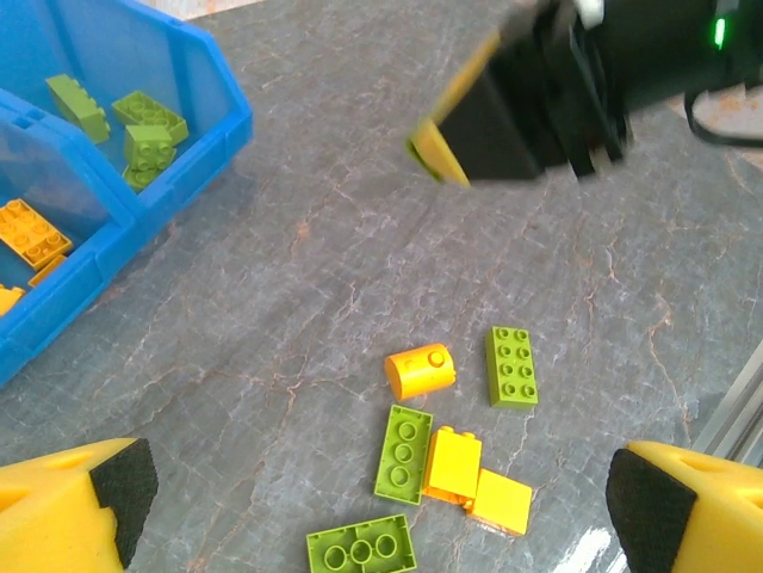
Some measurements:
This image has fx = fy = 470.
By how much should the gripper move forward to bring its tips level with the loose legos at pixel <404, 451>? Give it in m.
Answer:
0.182 m
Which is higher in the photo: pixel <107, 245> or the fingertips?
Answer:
pixel <107, 245>
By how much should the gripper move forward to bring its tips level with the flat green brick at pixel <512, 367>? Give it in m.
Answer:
0.238 m
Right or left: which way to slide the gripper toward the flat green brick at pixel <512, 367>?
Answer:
right
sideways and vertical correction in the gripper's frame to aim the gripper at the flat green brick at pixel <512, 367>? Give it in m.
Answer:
right 0.103 m; down 0.145 m
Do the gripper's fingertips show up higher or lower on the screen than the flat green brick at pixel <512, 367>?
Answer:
lower
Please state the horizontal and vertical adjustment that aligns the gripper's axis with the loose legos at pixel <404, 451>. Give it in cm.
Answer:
right 1.7 cm; down 17.9 cm
